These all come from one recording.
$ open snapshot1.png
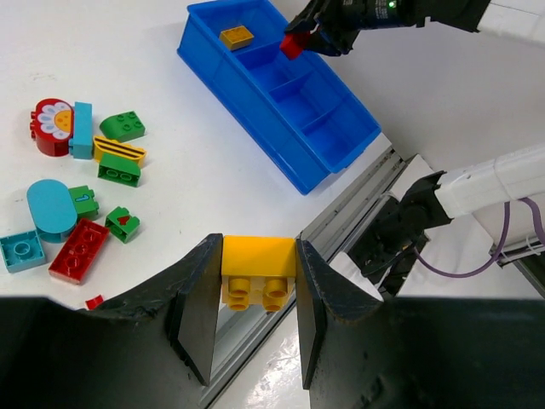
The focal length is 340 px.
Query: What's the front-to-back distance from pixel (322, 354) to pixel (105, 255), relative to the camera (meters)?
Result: 0.312 metres.
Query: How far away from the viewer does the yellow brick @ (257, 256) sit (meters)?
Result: 0.139 metres.
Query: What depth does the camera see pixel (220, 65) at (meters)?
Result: 0.526 metres.
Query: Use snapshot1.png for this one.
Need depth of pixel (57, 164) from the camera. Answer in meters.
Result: 0.395 metres.
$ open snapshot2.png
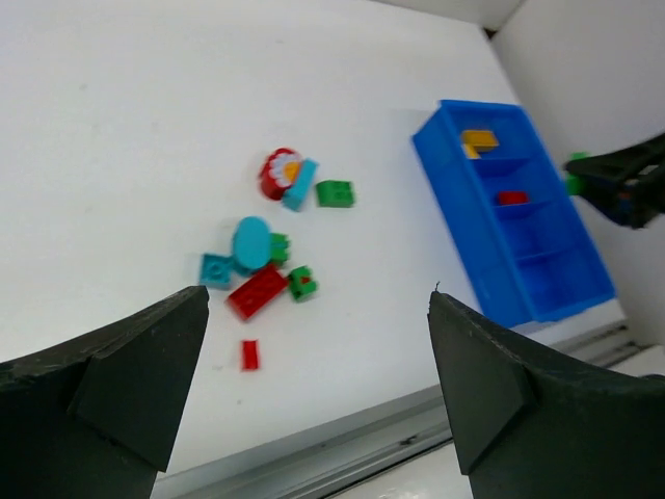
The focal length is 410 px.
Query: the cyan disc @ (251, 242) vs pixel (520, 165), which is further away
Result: Pixel (520, 165).
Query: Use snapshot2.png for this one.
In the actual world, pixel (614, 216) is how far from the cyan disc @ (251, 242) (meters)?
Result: 0.433 metres.
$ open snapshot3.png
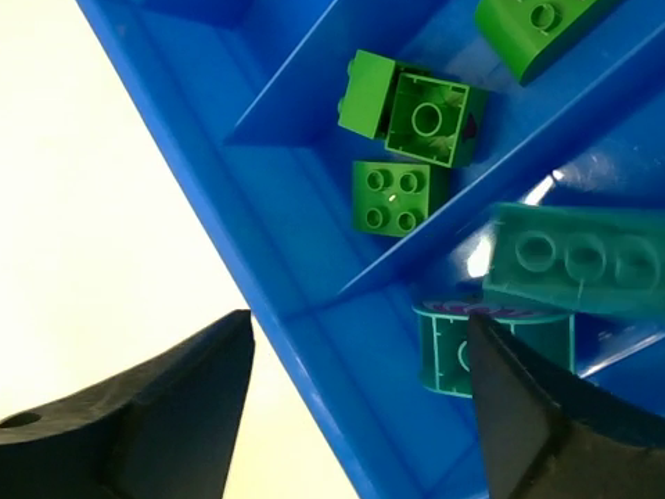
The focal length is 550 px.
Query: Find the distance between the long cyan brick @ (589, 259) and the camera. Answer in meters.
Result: 0.170 metres.
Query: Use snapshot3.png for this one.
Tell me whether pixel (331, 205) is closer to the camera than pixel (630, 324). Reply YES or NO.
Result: NO.
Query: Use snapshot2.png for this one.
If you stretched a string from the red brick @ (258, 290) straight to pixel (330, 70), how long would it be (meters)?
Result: 0.403 metres.
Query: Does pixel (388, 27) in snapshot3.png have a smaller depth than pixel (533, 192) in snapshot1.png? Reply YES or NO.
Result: YES.
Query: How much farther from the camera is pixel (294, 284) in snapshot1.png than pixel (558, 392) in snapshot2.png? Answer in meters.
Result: 0.082 metres.
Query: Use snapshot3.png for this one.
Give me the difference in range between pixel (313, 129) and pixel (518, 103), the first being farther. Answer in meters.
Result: 0.050 metres.
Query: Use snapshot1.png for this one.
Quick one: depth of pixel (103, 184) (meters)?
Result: 0.411 metres.
